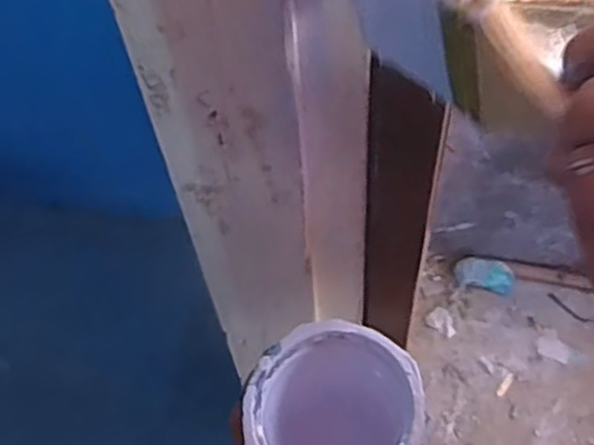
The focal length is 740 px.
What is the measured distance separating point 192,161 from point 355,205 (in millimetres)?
87

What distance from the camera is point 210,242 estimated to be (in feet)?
1.413

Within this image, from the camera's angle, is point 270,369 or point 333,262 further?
point 333,262

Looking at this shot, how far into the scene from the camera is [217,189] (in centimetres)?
38.2

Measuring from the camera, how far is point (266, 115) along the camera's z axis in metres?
0.322

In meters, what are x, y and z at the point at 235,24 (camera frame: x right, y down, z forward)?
(-0.023, -0.075, 0.283)

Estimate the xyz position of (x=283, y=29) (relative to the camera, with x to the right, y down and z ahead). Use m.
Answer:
(-0.005, -0.073, 0.282)

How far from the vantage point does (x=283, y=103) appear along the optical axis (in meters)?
0.315

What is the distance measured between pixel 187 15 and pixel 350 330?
0.625 ft

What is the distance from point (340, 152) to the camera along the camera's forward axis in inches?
13.80

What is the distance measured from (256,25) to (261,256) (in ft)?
0.583

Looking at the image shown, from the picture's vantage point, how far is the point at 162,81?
1.048 feet

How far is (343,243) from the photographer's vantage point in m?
0.417

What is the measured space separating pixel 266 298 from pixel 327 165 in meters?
0.153

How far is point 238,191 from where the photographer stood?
0.379m

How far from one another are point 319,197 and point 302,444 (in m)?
0.170

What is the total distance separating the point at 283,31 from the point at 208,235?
16.9 cm

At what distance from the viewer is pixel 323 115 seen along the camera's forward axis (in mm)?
330

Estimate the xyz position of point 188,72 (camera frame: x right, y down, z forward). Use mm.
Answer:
(-45, -63, 312)
